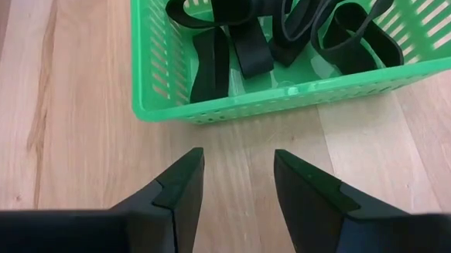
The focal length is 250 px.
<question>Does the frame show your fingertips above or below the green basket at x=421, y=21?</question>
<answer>Below.</answer>
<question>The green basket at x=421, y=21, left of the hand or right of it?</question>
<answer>Right.</answer>
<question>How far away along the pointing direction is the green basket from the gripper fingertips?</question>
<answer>3.9 cm.</answer>
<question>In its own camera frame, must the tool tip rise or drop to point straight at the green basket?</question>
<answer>Up.</answer>
